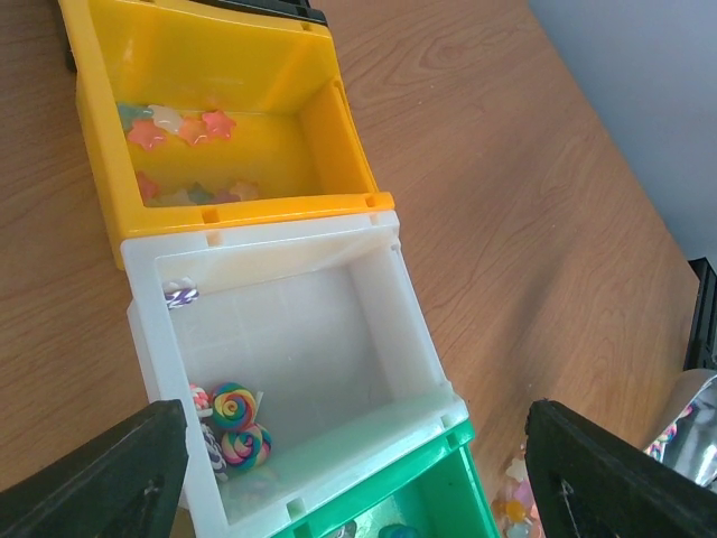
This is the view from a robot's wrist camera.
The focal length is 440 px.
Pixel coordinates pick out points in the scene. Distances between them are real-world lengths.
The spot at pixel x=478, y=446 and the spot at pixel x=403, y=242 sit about 169 mm from each other.
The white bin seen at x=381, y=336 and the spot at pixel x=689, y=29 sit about 682 mm from each other.
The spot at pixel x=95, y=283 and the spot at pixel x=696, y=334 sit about 768 mm from each other.
